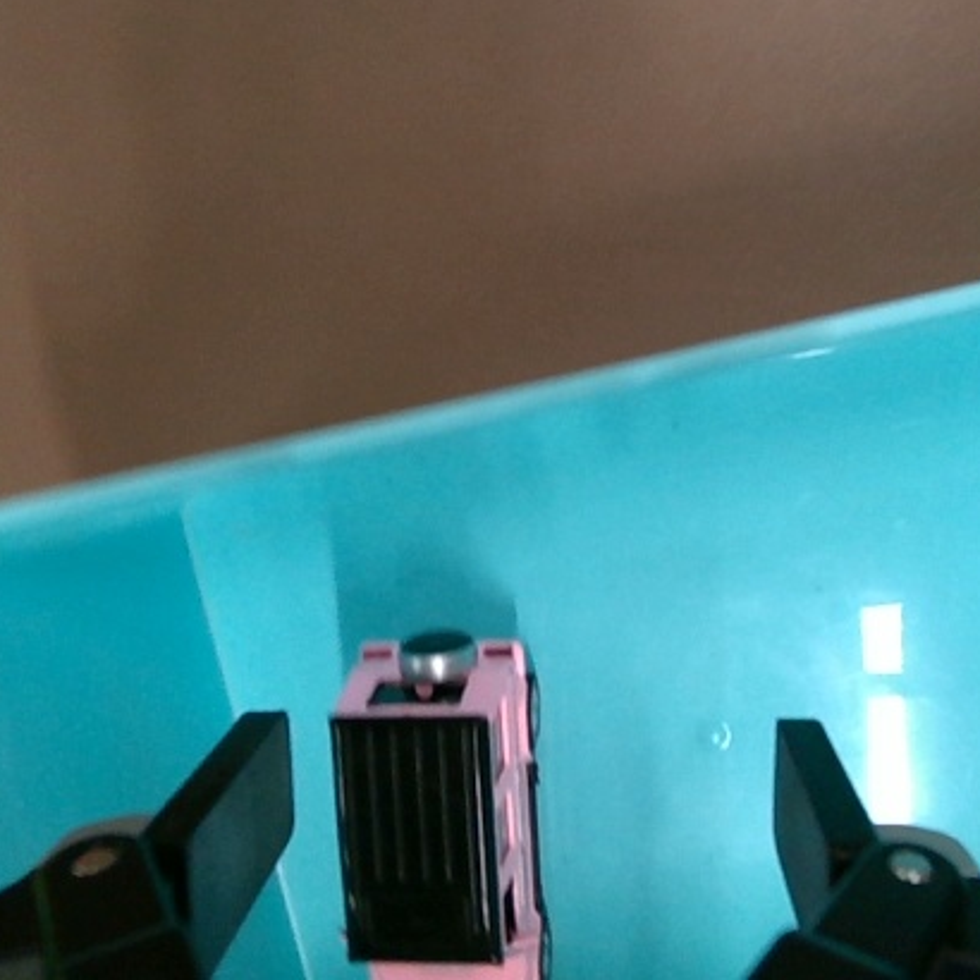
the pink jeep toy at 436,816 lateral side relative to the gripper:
left
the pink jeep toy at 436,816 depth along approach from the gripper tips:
0.06 m
